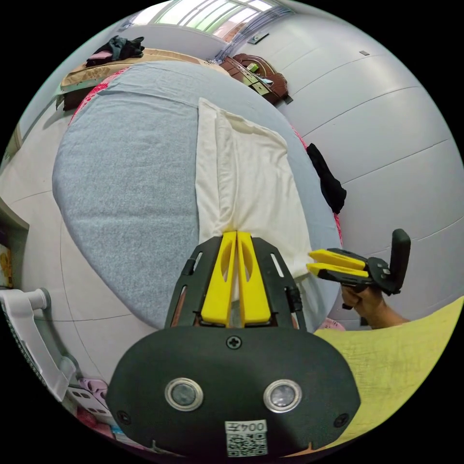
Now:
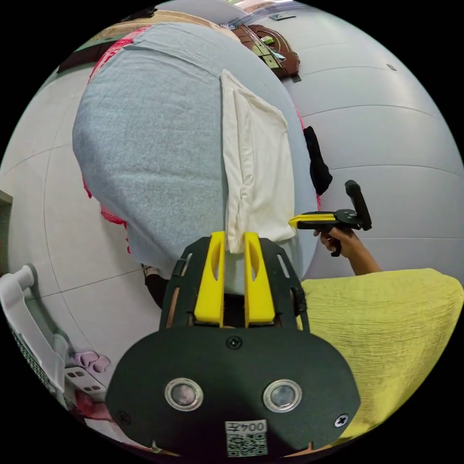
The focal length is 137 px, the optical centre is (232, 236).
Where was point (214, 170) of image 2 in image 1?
[185, 205]
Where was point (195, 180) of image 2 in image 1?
[158, 218]
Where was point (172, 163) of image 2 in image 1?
[131, 203]
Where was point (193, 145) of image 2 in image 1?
[157, 179]
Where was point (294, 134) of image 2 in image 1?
[296, 154]
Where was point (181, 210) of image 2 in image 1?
[138, 256]
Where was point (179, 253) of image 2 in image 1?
[138, 305]
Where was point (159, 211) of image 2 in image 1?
[114, 258]
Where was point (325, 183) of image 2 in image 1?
[340, 200]
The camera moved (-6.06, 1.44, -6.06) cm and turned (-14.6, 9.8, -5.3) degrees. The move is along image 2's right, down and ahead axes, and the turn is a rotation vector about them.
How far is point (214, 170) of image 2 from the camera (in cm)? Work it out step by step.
In image 1: (185, 205)
Lens distortion: small
With the camera's turn undone = (185, 205) rotated by (14.6, -9.8, 5.3) degrees = (155, 154)
Shift in x = 155 - 214 = -59 px
Pixels from centre = 155 - 232 = -77 px
Depth = (focal length × move right - pixels from centre × move ahead) / shift = (137 × (-6.06) - (-77) × (-6.06)) / (-59) = (-830.22 - 466.62) / (-59) = -1296.84 / (-59) = 22.0 cm
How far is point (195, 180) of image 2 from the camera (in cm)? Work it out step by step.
In image 1: (158, 218)
Lens distortion: too large to triangulate
Depth ≈ 19.1 cm
